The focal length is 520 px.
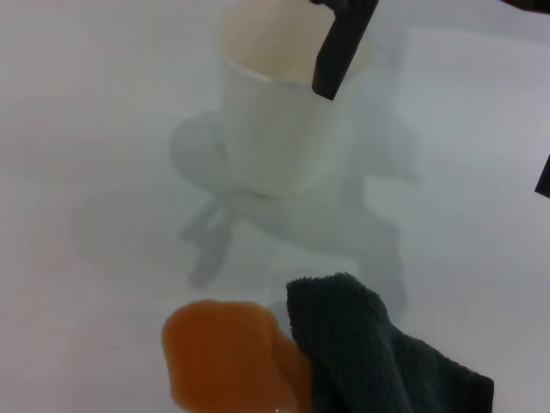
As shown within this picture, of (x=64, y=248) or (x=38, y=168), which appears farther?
(x=38, y=168)

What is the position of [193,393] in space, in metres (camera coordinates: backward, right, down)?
(-0.208, -0.030, 0.073)

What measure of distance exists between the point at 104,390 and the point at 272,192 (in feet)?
0.41

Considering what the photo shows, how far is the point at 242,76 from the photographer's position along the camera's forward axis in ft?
0.72

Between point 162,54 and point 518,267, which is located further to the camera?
point 162,54

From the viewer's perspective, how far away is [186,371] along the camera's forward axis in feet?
0.70

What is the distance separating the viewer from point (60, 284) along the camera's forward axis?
0.23 m

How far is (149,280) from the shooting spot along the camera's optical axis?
239 mm

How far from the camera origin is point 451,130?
33.5cm

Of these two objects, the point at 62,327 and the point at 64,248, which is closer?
the point at 62,327

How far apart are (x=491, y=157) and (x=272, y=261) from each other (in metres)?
0.16

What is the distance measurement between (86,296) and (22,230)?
49 millimetres

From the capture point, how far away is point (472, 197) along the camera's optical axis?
11.75 inches

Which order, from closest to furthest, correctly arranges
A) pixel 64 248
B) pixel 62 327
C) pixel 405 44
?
pixel 62 327 < pixel 64 248 < pixel 405 44

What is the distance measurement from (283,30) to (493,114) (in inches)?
6.69

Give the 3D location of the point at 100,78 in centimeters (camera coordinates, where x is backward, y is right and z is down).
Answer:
(-32.8, -10.5, -8.1)

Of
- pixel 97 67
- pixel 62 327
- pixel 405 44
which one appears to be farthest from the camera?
pixel 405 44

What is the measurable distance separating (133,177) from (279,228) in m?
0.08

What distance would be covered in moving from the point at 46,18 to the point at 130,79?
88mm

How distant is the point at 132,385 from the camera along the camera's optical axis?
208 millimetres

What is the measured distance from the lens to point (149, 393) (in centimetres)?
20.7

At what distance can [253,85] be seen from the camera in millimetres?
219

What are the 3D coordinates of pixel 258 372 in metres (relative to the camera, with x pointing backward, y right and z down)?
(-0.217, -0.005, 0.067)
